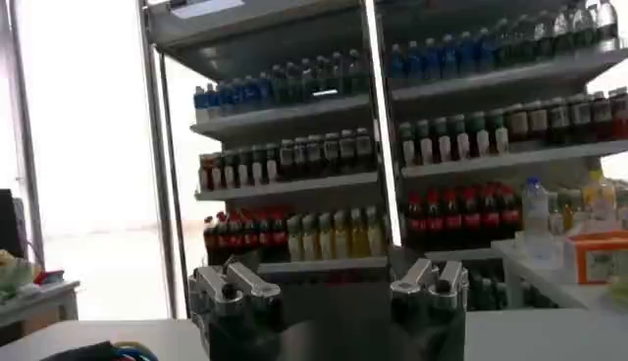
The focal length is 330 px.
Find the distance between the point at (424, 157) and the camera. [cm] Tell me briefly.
In this image, the depth of the point at (424, 157) is roughly 136.7 cm.
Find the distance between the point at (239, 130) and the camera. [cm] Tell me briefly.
In this image, the depth of the point at (239, 130) is roughly 171.2 cm.
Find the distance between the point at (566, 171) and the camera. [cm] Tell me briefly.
In this image, the depth of the point at (566, 171) is roughly 151.6 cm.
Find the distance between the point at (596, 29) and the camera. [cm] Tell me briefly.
In this image, the depth of the point at (596, 29) is roughly 124.8 cm.
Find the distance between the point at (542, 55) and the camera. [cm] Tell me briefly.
In this image, the depth of the point at (542, 55) is roughly 131.4 cm.
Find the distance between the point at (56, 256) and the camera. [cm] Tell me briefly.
In this image, the depth of the point at (56, 256) is roughly 261.0 cm.
